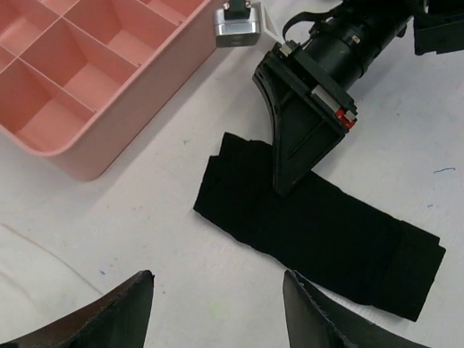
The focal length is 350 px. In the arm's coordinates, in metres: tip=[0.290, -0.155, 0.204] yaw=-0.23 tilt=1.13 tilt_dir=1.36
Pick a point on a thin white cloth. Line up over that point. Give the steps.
Thin white cloth: pixel (0, 287)
Going straight down, the gripper lands at: (235, 300)
Error right in the picture ≈ -0.226 m
Error up in the picture ≈ 0.012 m
Picture right, in the arm's axes = (cos(yaw), sin(yaw)) = (cos(-0.23), sin(-0.23)) = (0.974, -0.228)
Picture up, in the arm's axes = (-sin(yaw), cos(yaw)) = (0.228, 0.974)
Move = error right * picture right + error up * picture up = -0.226 * (0.974, -0.228) + 0.012 * (0.228, 0.974) = (-0.217, 0.063) m
Target = tip + move = (0.290, -0.155) + (-0.217, 0.063) = (0.073, -0.092) m
Length of the move = sqrt((-0.217)^2 + 0.063^2) = 0.226 m
Lined up before the move (within 0.02 m)? 0.226 >= 0.02, so no
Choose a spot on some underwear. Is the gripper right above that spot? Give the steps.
Underwear: pixel (330, 229)
Going straight down, the gripper lands at: (235, 300)
Error right in the picture ≈ 0.092 m
Error up in the picture ≈ 0.067 m
Picture right, in the arm's axes = (cos(yaw), sin(yaw)) = (cos(-0.23), sin(-0.23)) = (0.974, -0.228)
Picture up, in the arm's axes = (-sin(yaw), cos(yaw)) = (0.228, 0.974)
Move = error right * picture right + error up * picture up = 0.092 * (0.974, -0.228) + 0.067 * (0.228, 0.974) = (0.105, 0.044) m
Target = tip + move = (0.290, -0.155) + (0.105, 0.044) = (0.395, -0.111) m
Length of the move = sqrt(0.105^2 + 0.044^2) = 0.114 m
Lined up (within 0.02 m)? 0.114 >= 0.02, so no
